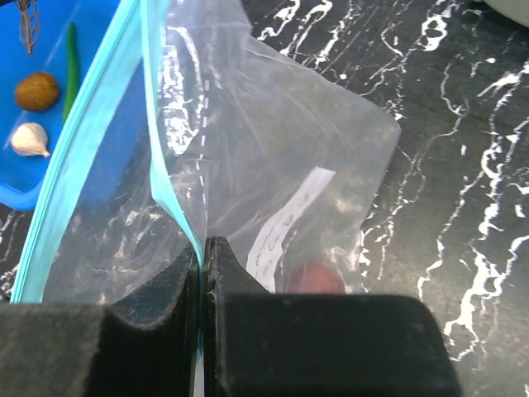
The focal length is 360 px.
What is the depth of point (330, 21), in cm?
41.5
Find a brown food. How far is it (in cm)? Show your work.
Position in the image: (37, 91)
Endpoints: (19, 105), (56, 80)
Size in the image = sqrt((56 - 19)**2 + (105 - 80)**2) = 45 px
Actual size ~ 6.5 cm
Distance from the camera = focal length * actual size / size in the image = 360 * 6.5 / 45 = 52.0 cm
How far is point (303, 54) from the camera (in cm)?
41.6
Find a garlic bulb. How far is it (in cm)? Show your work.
Position in the image: (27, 141)
Endpoints: (30, 122), (30, 155)
Size in the image = 155 - 122 = 33 px
Actual size ~ 4.5 cm
Distance from the camera = focal length * actual size / size in the image = 360 * 4.5 / 33 = 49.1 cm
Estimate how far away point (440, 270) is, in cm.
31.0
